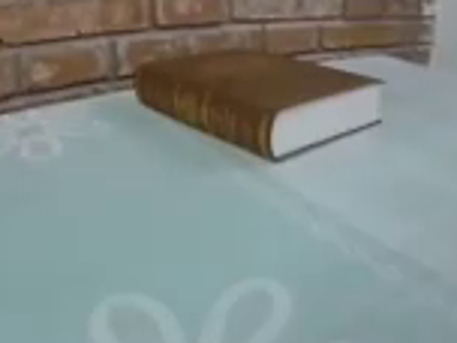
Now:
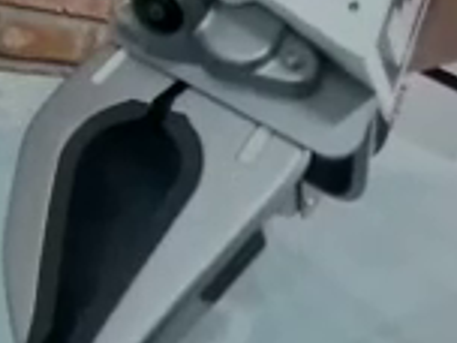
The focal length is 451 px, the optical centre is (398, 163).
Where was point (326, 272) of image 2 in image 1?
[360, 228]
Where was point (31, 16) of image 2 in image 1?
[50, 48]
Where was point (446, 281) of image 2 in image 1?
out of view
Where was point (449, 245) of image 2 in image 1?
out of view
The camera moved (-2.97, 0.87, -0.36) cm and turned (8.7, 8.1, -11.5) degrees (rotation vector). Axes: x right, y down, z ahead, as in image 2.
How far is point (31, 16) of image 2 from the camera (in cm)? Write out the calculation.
In image 1: (50, 48)
Lens distortion: too large to triangulate
Depth by eye ≈ 41.9 cm
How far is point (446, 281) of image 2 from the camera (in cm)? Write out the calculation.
In image 1: out of view, so can't triangulate
Depth by eye ≈ 32.7 cm
